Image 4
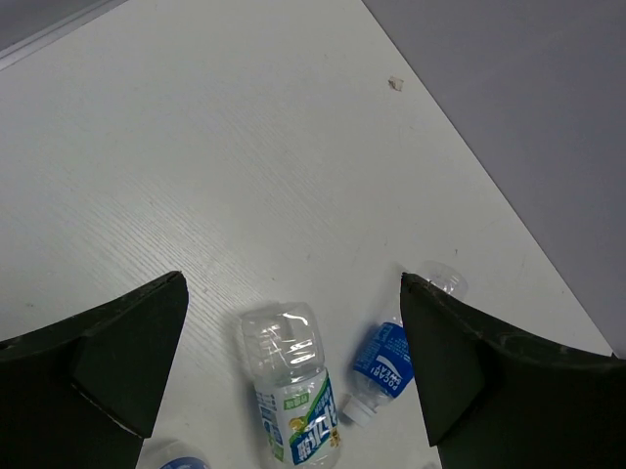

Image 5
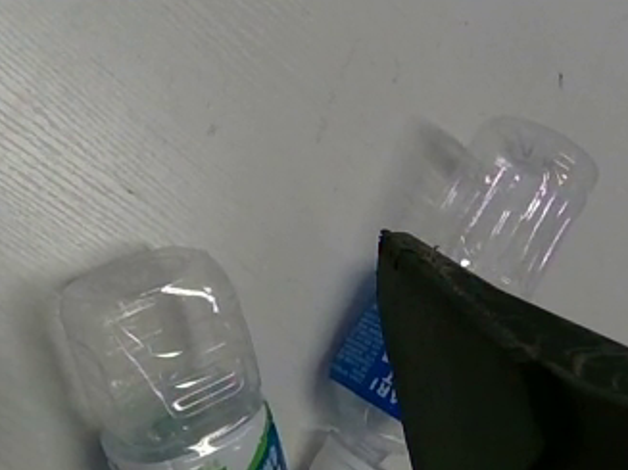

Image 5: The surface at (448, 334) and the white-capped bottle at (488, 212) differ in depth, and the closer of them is the surface at (448, 334).
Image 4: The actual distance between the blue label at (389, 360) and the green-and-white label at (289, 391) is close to 0.132 meters.
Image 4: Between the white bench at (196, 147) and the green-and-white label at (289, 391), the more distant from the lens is the white bench.
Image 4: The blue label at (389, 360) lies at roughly 0.419 meters from the camera.
